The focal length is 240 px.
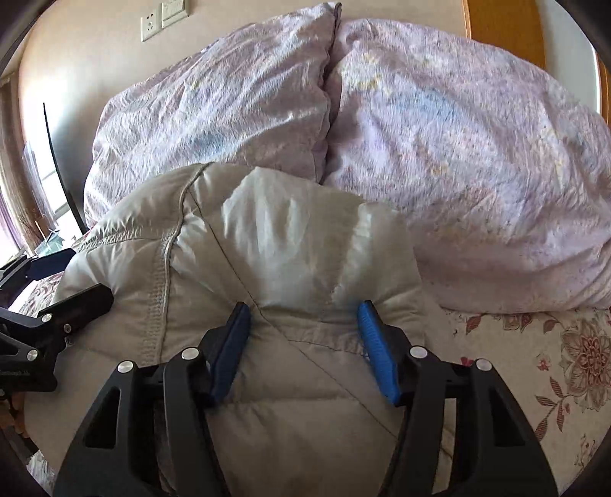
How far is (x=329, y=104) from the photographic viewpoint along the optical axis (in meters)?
0.231

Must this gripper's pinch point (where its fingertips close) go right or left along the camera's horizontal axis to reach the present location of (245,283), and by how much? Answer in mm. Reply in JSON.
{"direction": "left", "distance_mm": 31}

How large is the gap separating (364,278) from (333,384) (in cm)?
5.1

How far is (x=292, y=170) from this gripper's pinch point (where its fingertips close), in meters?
0.173

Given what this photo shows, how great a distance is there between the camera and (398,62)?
0.182m

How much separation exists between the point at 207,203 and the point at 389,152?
179 mm

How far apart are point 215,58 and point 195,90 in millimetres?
56

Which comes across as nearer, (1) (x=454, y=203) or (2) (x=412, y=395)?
(2) (x=412, y=395)

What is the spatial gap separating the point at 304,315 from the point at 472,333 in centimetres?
19.6

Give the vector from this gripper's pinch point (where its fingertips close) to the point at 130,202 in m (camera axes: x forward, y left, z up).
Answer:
(0.002, 0.125, 0.069)

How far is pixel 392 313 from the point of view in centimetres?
10.8

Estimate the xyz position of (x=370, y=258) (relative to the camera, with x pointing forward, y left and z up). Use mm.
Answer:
(113, -32, -5)

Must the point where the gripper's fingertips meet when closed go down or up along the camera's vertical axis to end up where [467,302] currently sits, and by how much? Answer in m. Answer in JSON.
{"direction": "down", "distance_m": 0.023}

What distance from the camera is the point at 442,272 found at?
218mm

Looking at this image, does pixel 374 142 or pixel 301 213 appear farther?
pixel 374 142

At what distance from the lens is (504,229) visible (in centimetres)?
17.7

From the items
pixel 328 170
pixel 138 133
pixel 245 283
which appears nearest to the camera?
pixel 245 283

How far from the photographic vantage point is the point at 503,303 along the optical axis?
19.0 cm

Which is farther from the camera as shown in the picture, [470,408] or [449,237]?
[449,237]

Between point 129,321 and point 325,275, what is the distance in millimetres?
109

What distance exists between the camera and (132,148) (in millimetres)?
330

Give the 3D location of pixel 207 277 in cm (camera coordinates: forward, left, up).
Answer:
(11.5, 5.1, -1.5)

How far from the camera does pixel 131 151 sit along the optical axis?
0.332 metres

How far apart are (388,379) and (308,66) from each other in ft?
0.944

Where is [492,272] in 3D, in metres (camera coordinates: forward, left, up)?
(0.192, -0.201, -0.026)

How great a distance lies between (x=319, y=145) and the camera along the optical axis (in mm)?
254

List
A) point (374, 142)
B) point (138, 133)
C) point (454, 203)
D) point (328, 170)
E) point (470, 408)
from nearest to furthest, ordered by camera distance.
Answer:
point (470, 408)
point (454, 203)
point (374, 142)
point (328, 170)
point (138, 133)
